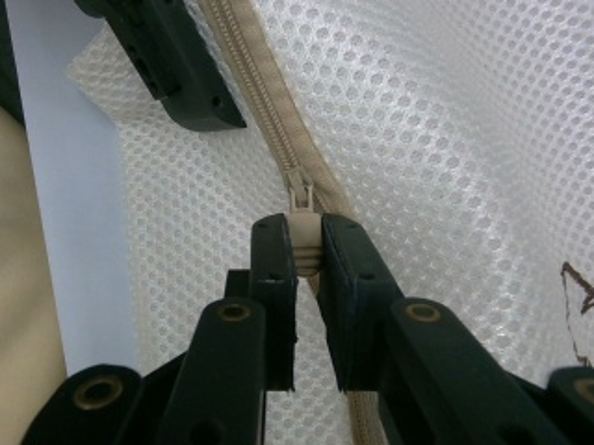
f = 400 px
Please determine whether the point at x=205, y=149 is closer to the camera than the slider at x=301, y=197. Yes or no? no
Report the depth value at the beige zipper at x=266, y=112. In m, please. 0.111 metres
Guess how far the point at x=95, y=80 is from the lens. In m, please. 0.143 metres
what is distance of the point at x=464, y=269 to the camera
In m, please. 0.103 metres
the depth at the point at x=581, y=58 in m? 0.146 metres
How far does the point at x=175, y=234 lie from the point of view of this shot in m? 0.145 metres
